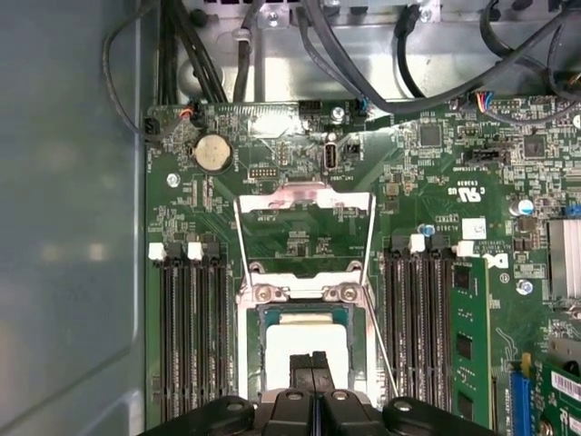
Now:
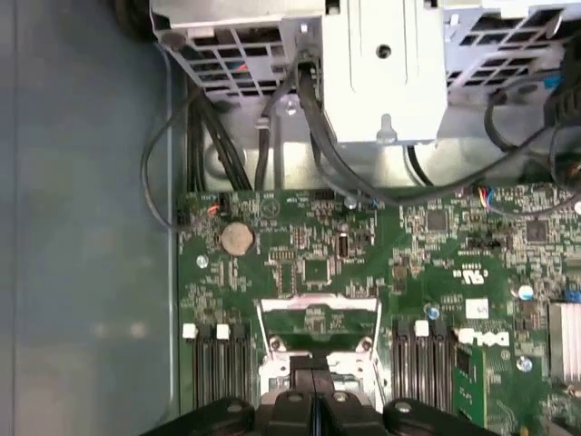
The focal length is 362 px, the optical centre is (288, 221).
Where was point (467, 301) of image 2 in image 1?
[464, 220]
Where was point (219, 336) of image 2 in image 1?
[190, 256]
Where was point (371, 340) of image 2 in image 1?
[361, 264]
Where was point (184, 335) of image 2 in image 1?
[151, 257]
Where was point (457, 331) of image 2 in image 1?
[455, 246]
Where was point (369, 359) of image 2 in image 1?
[359, 282]
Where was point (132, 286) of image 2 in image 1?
[87, 181]
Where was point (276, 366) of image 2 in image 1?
[255, 293]
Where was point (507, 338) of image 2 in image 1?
[506, 259]
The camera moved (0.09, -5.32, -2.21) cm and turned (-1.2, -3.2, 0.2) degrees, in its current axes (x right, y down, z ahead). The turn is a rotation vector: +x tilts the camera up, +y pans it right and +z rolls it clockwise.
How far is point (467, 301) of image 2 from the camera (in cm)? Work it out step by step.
In image 1: (464, 220)
Lens distortion: small
Without the rotation = (464, 220) rotated by (1.2, 3.2, -0.2) degrees = (490, 212)
Parallax in y = 212 - 301 = -89 px
Pixels from centre = 212 - 221 = -9 px
Depth = (focal length * move down - pixels from centre * move ahead) / parallax = (362 * (-5.32) - (-9) * (-2.21)) / (-89) = (-1925.84 - 19.89) / (-89) = -1945.73 / (-89) = 21.9 cm
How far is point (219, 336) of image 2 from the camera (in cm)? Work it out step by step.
In image 1: (190, 256)
Lens distortion: small
Without the rotation = (190, 256) rotated by (1.2, 3.2, -0.2) degrees = (212, 248)
Parallax in y = 248 - 336 = -88 px
Pixels from centre = 248 - 221 = 27 px
Depth = (focal length * move down - pixels from centre * move ahead) / parallax = (362 * (-5.32) - 27 * (-2.21)) / (-88) = (-1925.84 - (-59.67)) / (-88) = -1866.17 / (-88) = 21.2 cm
